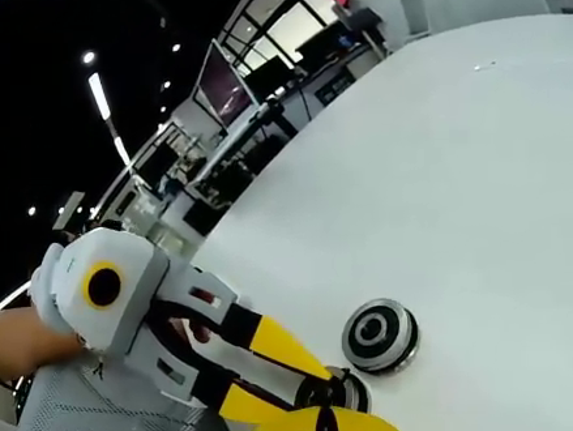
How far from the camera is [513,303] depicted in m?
0.099

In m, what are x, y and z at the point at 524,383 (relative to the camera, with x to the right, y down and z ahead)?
(0.102, 0.068, 0.069)

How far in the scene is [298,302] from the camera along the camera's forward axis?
223 millimetres

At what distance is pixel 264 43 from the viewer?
357.5cm

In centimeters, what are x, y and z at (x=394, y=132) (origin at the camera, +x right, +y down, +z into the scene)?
(13.7, -11.5, 33.6)

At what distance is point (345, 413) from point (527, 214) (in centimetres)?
15.9

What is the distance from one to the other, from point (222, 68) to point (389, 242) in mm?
677

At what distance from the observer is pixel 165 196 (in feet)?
12.148

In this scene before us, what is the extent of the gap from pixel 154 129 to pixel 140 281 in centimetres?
565.4

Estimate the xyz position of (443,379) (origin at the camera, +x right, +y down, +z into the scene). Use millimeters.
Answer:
(75, 77, 100)

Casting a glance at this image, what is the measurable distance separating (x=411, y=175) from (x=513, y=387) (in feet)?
0.670

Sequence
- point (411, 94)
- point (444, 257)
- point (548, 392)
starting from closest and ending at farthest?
point (548, 392)
point (444, 257)
point (411, 94)

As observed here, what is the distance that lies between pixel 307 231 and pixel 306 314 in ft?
0.359

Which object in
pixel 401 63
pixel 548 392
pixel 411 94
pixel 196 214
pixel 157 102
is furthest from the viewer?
pixel 157 102

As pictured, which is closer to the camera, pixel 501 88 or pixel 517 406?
pixel 517 406

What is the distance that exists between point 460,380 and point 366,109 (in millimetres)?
500

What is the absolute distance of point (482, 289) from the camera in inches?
4.69

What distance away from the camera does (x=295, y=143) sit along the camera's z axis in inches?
25.95

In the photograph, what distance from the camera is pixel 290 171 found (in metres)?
0.501

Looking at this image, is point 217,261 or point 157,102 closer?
point 217,261

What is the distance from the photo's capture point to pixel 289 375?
172 millimetres

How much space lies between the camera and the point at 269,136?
266.5cm
